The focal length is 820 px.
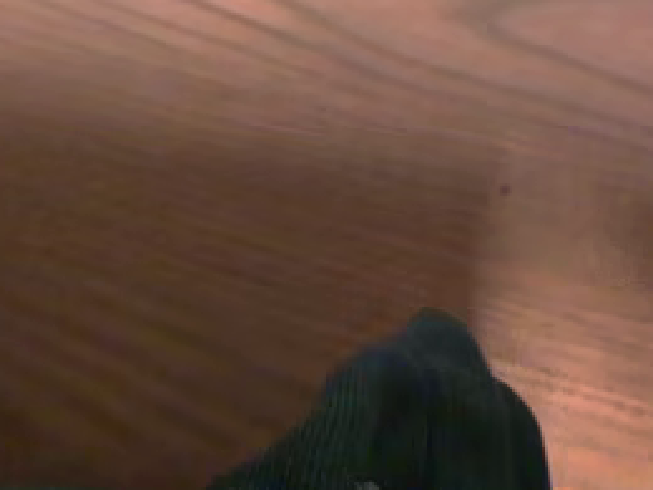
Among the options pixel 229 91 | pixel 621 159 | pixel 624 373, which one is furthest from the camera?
pixel 229 91

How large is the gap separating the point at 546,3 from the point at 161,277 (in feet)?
0.724

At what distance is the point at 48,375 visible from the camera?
0.349 meters

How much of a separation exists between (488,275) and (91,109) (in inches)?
7.94

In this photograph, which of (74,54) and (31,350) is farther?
(74,54)

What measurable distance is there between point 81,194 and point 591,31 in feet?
0.816

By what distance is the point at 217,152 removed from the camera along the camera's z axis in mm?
377

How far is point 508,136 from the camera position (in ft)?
1.206

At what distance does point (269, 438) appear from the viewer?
33.4 cm

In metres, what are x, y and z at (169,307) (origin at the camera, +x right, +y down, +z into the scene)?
(-0.068, 0.027, 0.355)

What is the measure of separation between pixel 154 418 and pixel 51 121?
15.2 centimetres

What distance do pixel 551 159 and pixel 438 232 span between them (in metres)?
0.061

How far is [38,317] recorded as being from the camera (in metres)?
0.357

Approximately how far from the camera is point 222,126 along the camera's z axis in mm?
381

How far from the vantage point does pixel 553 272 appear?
34.6cm

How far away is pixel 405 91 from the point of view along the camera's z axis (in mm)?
379

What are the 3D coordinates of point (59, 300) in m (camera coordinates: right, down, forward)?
(-0.118, 0.024, 0.359)

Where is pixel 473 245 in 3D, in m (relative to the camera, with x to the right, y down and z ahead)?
(0.063, 0.000, 0.353)

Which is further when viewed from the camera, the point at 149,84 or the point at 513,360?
the point at 149,84

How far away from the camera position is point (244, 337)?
0.347 metres

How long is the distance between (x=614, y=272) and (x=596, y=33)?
0.116 meters

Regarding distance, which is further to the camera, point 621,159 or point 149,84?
point 149,84

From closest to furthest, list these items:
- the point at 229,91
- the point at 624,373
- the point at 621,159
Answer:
1. the point at 624,373
2. the point at 621,159
3. the point at 229,91
